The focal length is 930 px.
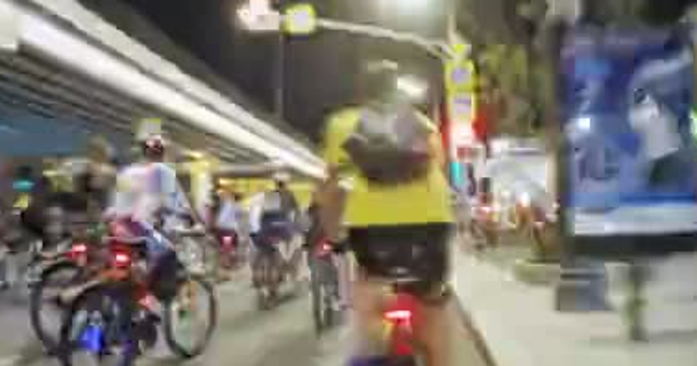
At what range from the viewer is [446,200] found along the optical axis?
405 cm

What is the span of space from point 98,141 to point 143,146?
2.99 ft

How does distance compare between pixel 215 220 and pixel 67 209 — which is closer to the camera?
pixel 67 209

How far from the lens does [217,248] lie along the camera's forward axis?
674 inches

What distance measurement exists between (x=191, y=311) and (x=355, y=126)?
4362mm

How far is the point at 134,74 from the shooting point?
2417 cm

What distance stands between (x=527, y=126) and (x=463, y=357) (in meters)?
18.7

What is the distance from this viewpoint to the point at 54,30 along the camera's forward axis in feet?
62.7

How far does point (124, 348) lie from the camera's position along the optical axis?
647 cm

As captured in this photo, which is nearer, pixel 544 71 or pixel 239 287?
pixel 544 71

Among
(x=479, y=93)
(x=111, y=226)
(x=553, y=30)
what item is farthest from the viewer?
(x=479, y=93)

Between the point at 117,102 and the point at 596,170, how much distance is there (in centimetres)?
1828

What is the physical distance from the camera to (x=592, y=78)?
30.8ft

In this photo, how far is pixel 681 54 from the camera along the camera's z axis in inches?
328

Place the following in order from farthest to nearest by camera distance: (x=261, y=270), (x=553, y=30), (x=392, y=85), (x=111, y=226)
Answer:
(x=261, y=270)
(x=553, y=30)
(x=111, y=226)
(x=392, y=85)

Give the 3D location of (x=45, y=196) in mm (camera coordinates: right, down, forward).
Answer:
(-3057, 140, 9360)

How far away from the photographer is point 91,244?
7.46 metres

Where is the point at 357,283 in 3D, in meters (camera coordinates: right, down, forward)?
(0.04, 0.45, 4.13)

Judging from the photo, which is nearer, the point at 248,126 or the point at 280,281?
the point at 280,281

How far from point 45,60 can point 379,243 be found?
17.1 metres

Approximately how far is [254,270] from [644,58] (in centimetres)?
607

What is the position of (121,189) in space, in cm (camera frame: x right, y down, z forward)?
(-172, 5, 704)

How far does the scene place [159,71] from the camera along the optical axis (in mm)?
25736
